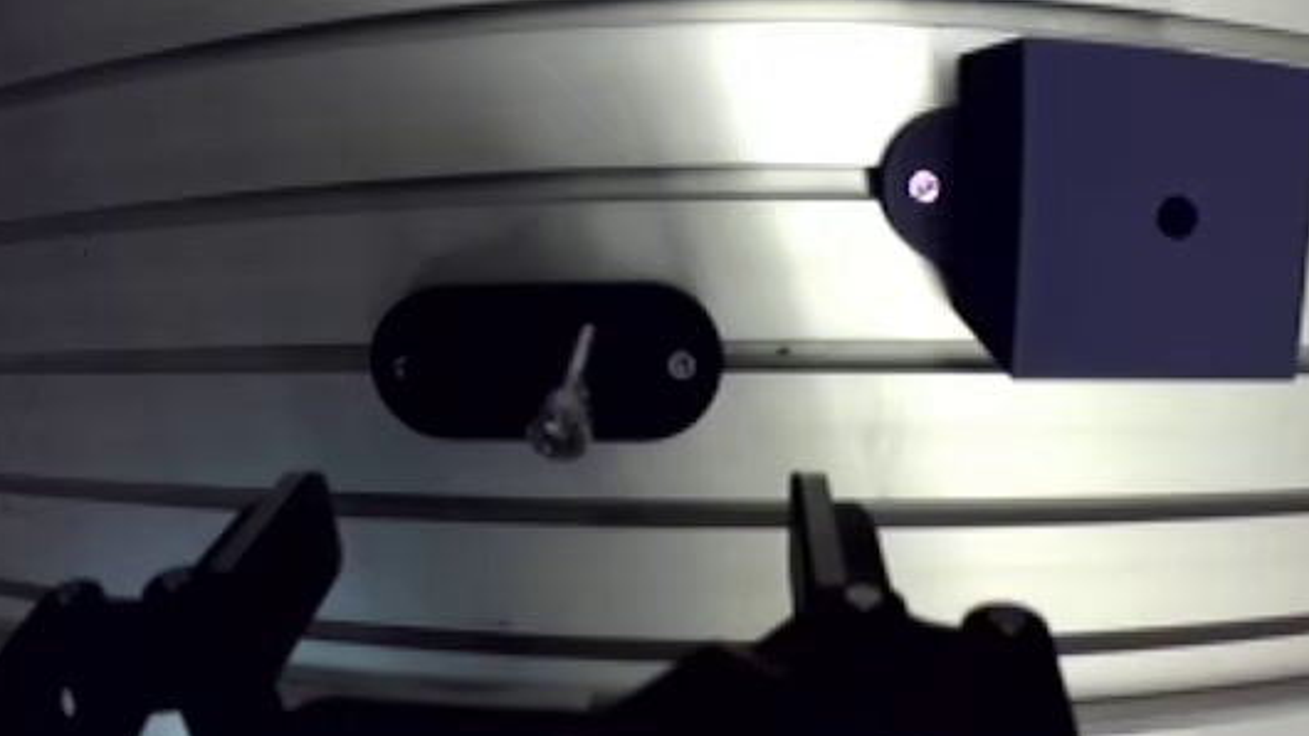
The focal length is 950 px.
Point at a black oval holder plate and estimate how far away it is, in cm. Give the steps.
Position in the image: (472, 342)
Edge pixels: (371, 363), (722, 363)
Size in the image = 722 - 371 = 351 px
True size ≈ 10.3 cm
Distance from the camera = focal length × true size / size in the image = 950 × 10.3 / 351 = 27.9 cm
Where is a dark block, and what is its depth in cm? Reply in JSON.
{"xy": [1129, 208], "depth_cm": 18.9}
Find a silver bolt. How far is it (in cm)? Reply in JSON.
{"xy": [922, 184], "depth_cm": 25.0}
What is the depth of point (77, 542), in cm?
30.5
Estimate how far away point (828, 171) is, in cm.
26.5
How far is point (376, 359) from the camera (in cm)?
26.5
